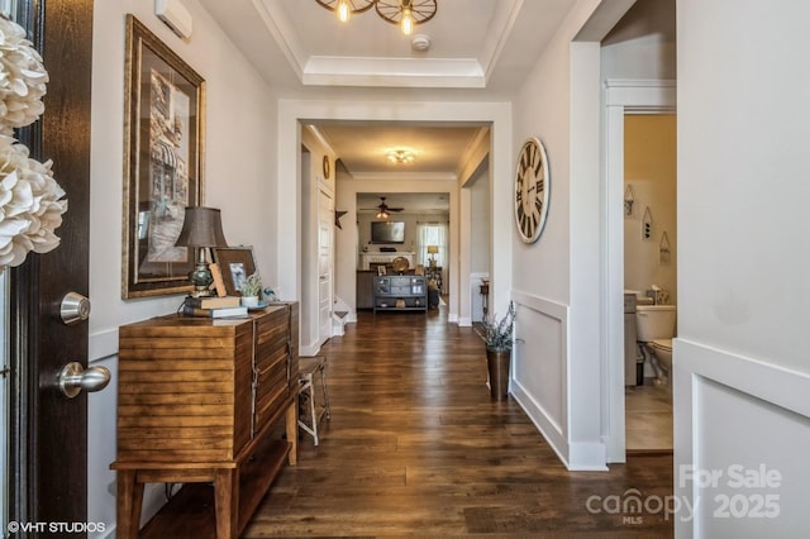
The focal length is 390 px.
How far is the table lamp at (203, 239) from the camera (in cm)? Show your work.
Edge pixels: (200, 206), (200, 297)
Real size ≈ 38.3 cm
Size in pixels = 297 - 206 = 91 px
Depth = focal length * real size / size in pixels = 390 * 38.3 / 91 = 164.1 cm
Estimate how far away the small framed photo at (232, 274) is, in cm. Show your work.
Edge pixels: (234, 246), (234, 295)
Real size ≈ 25.8 cm
Size in pixels = 295 - 246 = 49 px
Depth = focal length * real size / size in pixels = 390 * 25.8 / 49 = 205.3 cm
